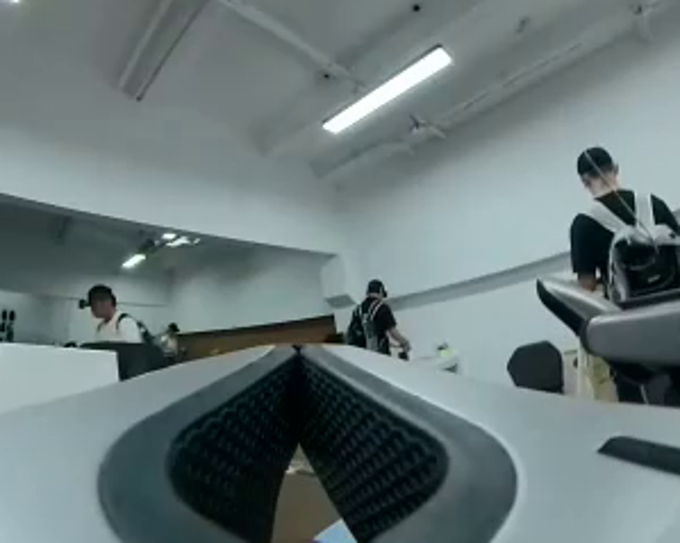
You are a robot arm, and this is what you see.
A string stretched from the spot at pixel 499,80 to the spot at pixel 64,14 would measure 415 cm.
A string stretched from the spot at pixel 76,269 to the spot at pixel 285,44 would measure 463 cm.
A string stretched from the spot at pixel 30,46 to the spot at pixel 337,103 would measure 308 cm.
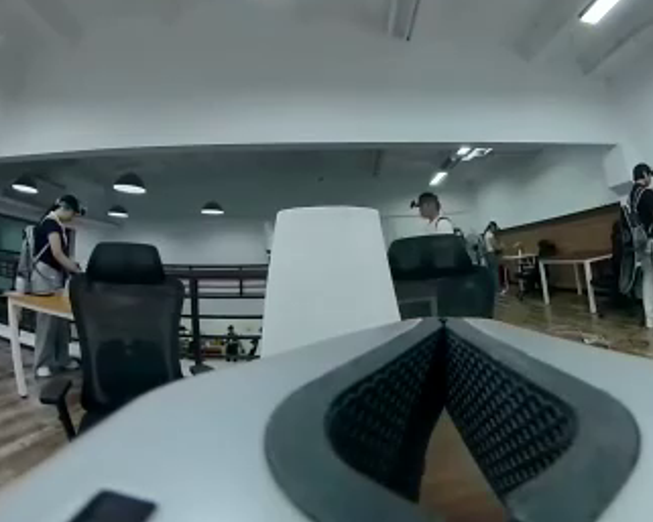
A string stretched from the spot at pixel 257,234 to the spot at pixel 592,171 would measure 616 cm.
A string stretched from the spot at pixel 283,104 to the spot at pixel 460,198 would measure 403 cm.
A string stretched from the spot at pixel 529,281 to the spot at pixel 293,124 would measure 590 cm.
